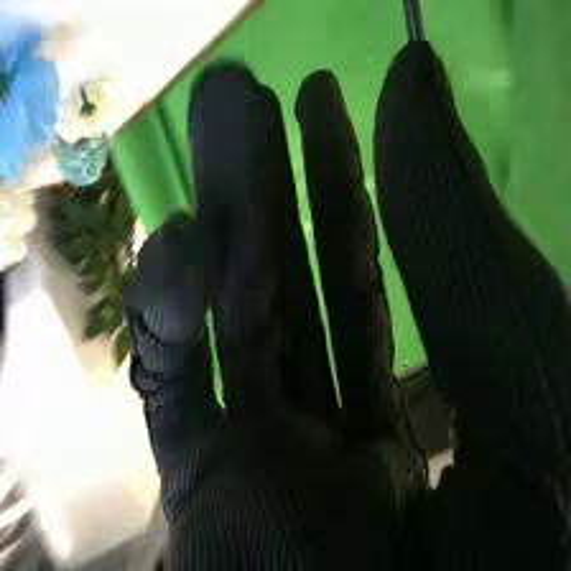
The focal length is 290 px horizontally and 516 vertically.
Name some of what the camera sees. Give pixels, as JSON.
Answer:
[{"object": "blue flower", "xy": [24, 103]}, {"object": "white flower", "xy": [85, 113]}]

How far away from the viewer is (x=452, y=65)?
104.4 cm

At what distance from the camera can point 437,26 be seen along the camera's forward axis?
100.9 cm
